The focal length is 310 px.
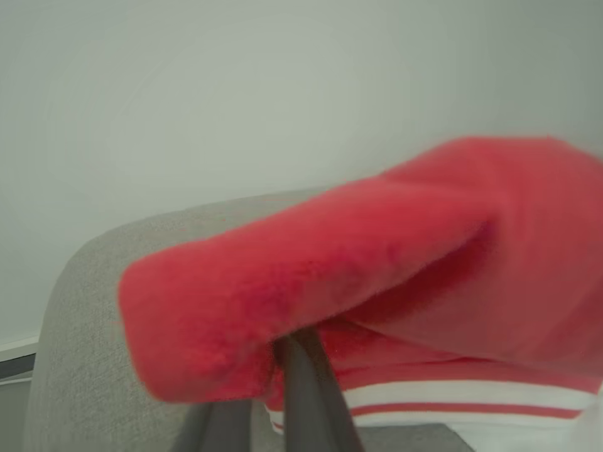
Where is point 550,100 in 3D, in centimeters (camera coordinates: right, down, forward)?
(53.6, -27.0, 73.5)

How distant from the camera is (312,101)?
0.500 m

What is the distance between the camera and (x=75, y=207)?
0.411m

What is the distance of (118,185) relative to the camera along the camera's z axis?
0.426 m

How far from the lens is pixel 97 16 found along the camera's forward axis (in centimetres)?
32.3

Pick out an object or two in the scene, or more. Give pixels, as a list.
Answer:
- seat [77,326]

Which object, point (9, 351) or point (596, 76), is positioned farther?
point (596, 76)

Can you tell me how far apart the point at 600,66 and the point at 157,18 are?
84.7 centimetres

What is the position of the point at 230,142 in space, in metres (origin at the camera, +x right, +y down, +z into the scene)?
(-0.109, -0.127, 0.475)

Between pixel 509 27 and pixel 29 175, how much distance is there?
78.3 cm

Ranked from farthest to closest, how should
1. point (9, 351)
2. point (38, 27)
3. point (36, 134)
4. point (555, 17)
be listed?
point (555, 17) → point (9, 351) → point (36, 134) → point (38, 27)

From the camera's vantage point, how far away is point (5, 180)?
13.89 inches

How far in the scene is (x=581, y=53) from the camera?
0.647 meters

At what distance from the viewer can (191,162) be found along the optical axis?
0.462 m

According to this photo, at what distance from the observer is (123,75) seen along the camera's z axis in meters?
0.363

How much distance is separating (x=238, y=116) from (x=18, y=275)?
415mm

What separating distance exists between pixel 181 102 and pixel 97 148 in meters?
0.126

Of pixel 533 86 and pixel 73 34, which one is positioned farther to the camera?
pixel 533 86
